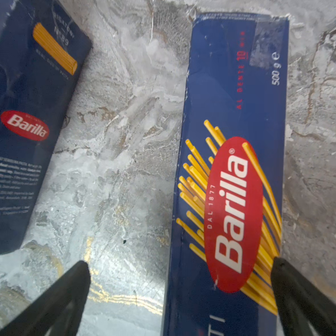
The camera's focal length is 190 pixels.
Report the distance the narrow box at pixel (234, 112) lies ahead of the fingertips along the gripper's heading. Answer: 0.061 m.
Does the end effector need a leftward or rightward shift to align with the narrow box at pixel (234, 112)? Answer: Right.
